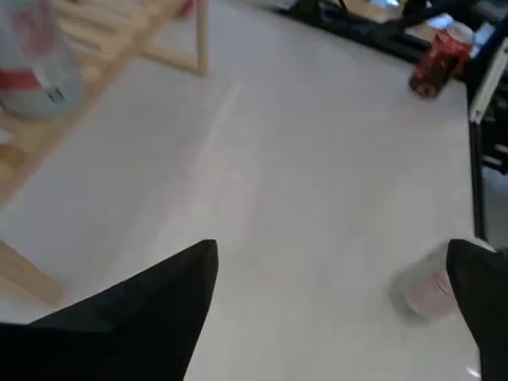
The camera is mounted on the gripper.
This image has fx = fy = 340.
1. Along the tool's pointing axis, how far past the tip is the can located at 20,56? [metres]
0.122 metres
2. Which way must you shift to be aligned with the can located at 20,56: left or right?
Left
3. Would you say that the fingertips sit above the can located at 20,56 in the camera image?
No
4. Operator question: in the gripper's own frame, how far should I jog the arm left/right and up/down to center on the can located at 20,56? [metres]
Left by 0.177 metres, then up by 0.064 metres
